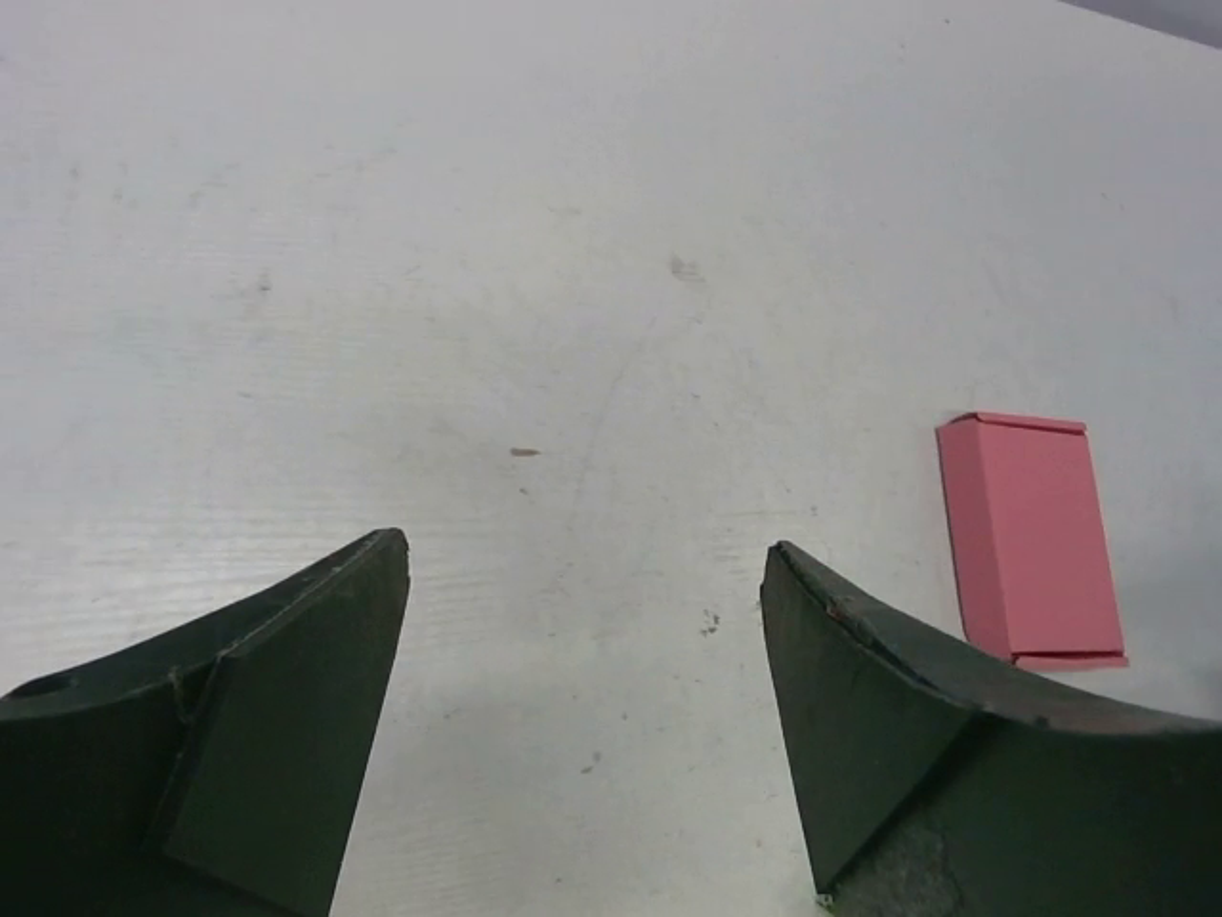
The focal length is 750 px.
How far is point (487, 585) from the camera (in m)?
0.30
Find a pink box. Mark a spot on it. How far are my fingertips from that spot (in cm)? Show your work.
Where the fingertips would meet: pixel (581, 553), depth: about 14.9 cm
Pink box: pixel (1033, 572), depth: about 37.8 cm
Forward = object depth - fingertip depth = 37.8 - 14.9 = 22.9 cm
Right of the fingertips: about 22.1 cm
Down from the fingertips: about 3.6 cm
Straight-line distance = sqrt(forward^2 + right^2 + down^2) = sqrt(22.9^2 + 22.1^2 + 3.6^2) = 32.0 cm
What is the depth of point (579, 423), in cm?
33.7
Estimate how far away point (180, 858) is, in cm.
7.3
